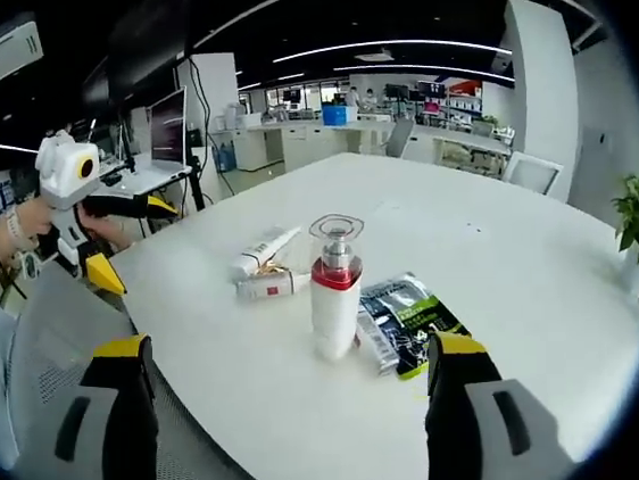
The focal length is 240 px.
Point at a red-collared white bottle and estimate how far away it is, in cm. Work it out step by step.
Pixel: (337, 269)
Opposite edges: (310, 286), (359, 287)
Span in the image = sqrt((359 - 310)^2 + (287 - 286)^2) = 49 px
Real span: about 4.1 cm
Depth = focal length * real span / span in the image = 240 * 4.1 / 49 = 20.1 cm
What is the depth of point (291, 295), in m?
0.35
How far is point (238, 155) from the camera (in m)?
3.86
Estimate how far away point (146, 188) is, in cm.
55.0
